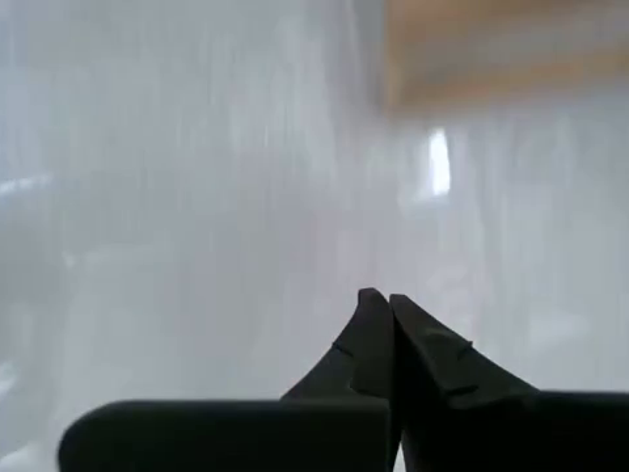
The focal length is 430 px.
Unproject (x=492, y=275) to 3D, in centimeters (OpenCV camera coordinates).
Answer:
(13.5, 3.0, 31.1)

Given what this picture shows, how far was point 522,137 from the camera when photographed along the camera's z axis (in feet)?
0.98

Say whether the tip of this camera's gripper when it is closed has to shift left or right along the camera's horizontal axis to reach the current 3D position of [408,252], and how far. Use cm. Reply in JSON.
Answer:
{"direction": "right", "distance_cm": 5.2}

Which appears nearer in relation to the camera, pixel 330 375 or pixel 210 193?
pixel 330 375

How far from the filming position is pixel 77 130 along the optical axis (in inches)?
13.35

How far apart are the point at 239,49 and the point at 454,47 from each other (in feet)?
0.52

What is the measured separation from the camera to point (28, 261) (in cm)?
35.3

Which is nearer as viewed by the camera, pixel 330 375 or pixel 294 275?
pixel 330 375

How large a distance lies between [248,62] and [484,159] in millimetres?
190

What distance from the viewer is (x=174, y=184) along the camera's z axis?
334 millimetres

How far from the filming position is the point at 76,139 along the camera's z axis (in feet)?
1.11

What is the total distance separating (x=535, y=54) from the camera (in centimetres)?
29.4

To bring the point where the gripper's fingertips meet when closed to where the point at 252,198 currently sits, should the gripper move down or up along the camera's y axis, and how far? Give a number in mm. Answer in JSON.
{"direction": "up", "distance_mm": 47}

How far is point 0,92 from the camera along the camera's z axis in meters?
0.34

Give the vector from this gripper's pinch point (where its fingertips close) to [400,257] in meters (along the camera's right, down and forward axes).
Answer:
(0.046, -0.003, 0.210)

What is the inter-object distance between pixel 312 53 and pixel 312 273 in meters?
0.16

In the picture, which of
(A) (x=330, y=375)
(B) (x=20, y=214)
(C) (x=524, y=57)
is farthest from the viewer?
(B) (x=20, y=214)

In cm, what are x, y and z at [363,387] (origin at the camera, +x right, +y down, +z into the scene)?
(0.7, 2.2, 6.0)

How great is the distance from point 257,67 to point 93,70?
0.13 m

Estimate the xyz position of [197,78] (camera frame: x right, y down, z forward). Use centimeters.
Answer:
(-8.7, -11.8, 32.5)

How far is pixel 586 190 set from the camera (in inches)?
11.71

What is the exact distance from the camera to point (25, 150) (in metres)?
0.34

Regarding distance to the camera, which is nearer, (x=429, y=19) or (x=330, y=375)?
(x=330, y=375)

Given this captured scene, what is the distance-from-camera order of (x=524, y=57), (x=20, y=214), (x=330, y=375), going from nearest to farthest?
(x=330, y=375), (x=524, y=57), (x=20, y=214)

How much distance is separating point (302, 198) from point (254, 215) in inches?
1.52

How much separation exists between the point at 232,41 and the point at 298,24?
0.165ft

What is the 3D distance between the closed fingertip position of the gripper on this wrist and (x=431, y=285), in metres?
0.22
